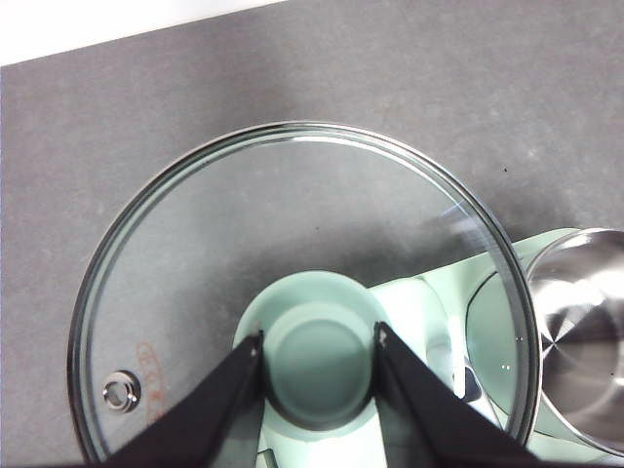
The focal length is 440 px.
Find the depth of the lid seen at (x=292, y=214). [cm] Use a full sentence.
The scene depth at the lid seen at (x=292, y=214) is 46.2 cm.
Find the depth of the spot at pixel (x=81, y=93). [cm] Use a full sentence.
The scene depth at the spot at pixel (x=81, y=93) is 49.8 cm.
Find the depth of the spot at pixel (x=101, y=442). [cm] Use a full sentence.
The scene depth at the spot at pixel (x=101, y=442) is 14.4 cm.
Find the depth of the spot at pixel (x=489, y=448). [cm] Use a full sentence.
The scene depth at the spot at pixel (x=489, y=448) is 6.8 cm.
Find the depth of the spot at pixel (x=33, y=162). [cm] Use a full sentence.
The scene depth at the spot at pixel (x=33, y=162) is 47.1 cm.
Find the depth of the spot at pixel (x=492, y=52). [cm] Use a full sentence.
The scene depth at the spot at pixel (x=492, y=52) is 54.9 cm.
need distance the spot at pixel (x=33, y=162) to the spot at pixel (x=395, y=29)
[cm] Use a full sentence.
distance from the spot at pixel (x=33, y=162) to the spot at pixel (x=395, y=29) is roughly 44.2 cm
